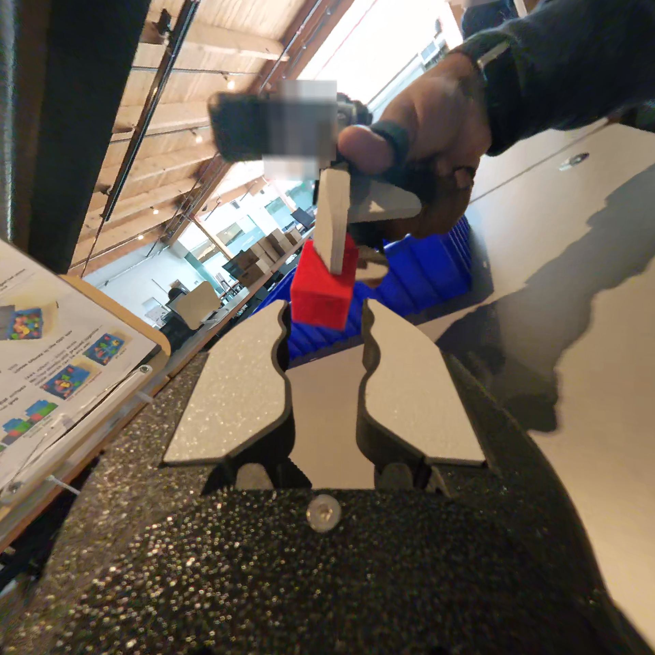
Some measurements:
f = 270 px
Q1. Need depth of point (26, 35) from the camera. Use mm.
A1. Roughly 1747 millimetres.

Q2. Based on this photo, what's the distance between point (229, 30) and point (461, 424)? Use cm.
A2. About 573.4 centimetres.

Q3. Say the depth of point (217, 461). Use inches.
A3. Close to 2.4 inches.

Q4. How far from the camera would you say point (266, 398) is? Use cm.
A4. Roughly 7.6 centimetres.

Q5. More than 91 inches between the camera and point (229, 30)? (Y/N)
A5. Y

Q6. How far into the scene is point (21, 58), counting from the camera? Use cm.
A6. Roughly 181.7 centimetres from the viewpoint.

